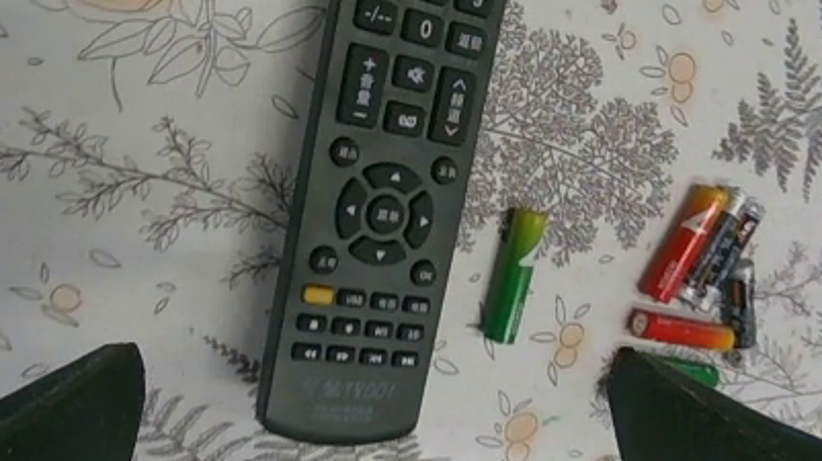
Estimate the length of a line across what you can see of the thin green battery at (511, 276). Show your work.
Real size: about 4.3 cm
Endpoints: (494, 341), (529, 209)
Size in the image = sqrt((529 - 494)^2 + (341 - 209)^2) = 137 px
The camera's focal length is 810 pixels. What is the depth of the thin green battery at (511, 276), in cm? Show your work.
Distance = focal length * real size / size in the image = 810 * 4.3 / 137 = 25.4 cm
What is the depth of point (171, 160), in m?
0.21
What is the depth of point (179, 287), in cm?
22.0
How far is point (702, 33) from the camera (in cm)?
26.2
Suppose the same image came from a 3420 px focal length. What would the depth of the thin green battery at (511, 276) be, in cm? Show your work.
Distance = focal length * real size / size in the image = 3420 * 4.3 / 137 = 107.3 cm
